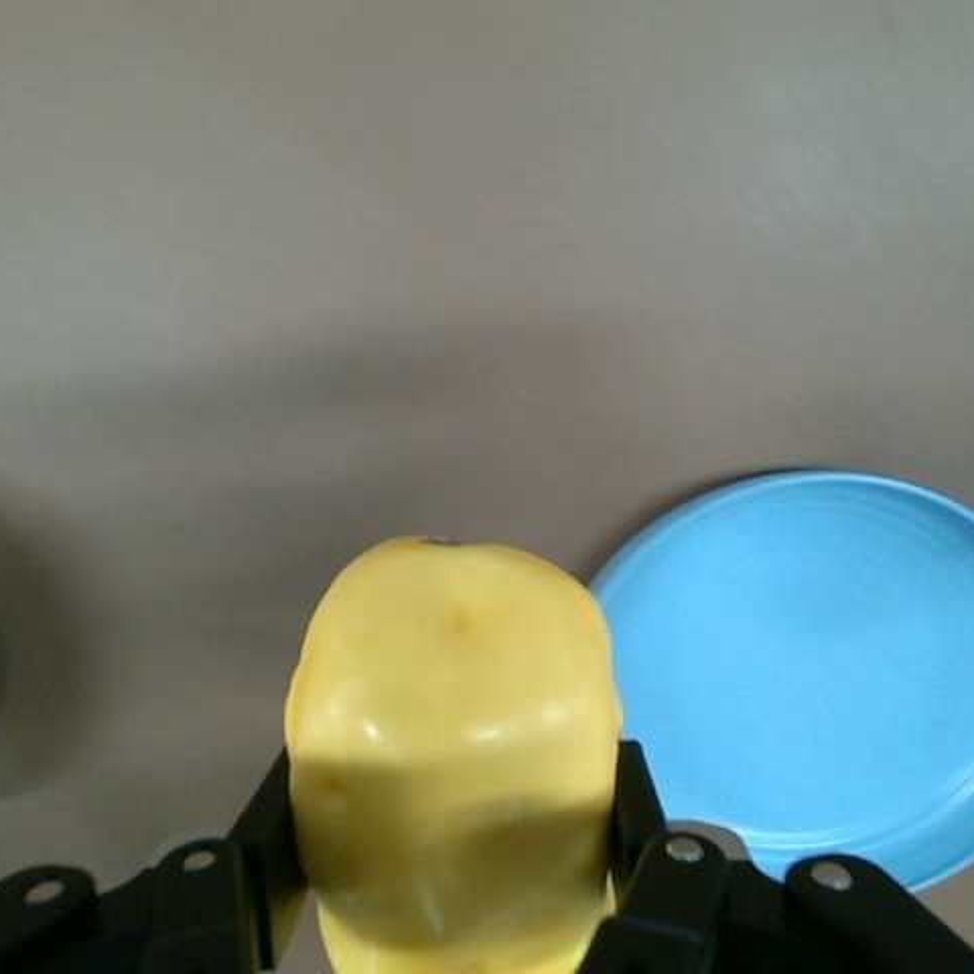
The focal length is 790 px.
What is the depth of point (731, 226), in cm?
28.5
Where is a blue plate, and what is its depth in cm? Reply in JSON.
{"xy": [875, 670], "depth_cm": 31.9}
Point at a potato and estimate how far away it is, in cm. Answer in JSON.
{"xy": [451, 751], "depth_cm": 12.8}
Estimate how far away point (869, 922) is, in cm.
9.5
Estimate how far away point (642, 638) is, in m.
0.32
